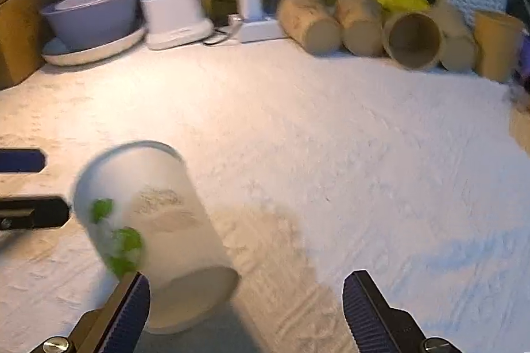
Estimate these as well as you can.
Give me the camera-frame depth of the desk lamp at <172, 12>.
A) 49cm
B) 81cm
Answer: A) 49cm
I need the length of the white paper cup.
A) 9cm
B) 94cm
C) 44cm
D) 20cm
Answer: A) 9cm
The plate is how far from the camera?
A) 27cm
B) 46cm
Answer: B) 46cm
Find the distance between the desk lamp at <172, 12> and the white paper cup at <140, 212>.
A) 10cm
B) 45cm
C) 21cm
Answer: B) 45cm
